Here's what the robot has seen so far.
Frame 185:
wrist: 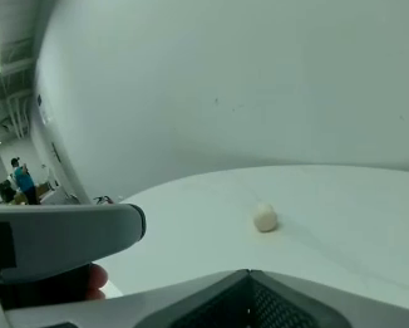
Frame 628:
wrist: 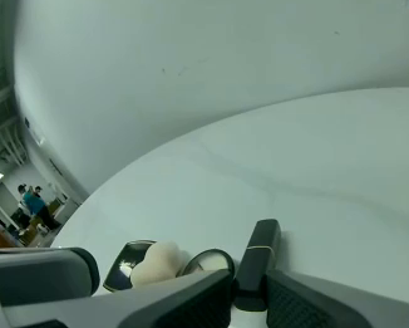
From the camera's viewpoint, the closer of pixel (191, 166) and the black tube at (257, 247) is the black tube at (257, 247).
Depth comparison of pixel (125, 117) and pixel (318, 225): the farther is pixel (125, 117).
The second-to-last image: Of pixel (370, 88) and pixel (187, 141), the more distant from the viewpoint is pixel (187, 141).
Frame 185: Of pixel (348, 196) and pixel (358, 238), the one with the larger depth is pixel (348, 196).
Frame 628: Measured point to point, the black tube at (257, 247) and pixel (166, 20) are 64 cm apart.
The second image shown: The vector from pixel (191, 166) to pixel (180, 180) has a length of 4 cm.
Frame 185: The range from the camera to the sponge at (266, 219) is 29 cm.
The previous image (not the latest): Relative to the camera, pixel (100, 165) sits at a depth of 157 cm.
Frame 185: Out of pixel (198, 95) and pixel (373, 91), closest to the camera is pixel (373, 91).
